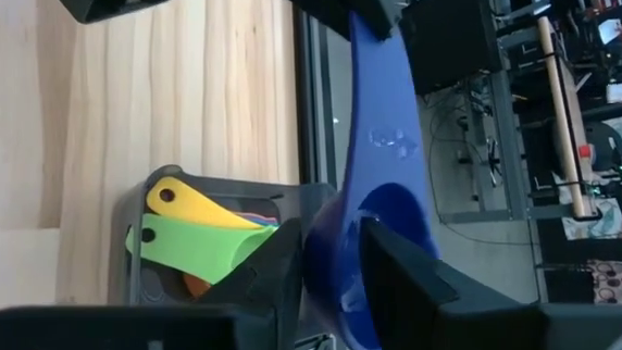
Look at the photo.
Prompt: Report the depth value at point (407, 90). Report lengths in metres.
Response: roughly 0.113 m

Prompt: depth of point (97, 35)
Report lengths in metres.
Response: roughly 0.284 m

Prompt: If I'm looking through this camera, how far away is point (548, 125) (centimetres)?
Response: roughly 199.6 cm

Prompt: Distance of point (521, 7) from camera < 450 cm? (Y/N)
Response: Y

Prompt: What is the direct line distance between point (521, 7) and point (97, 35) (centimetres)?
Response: roughly 285.4 cm

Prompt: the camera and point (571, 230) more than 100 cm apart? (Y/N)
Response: Y

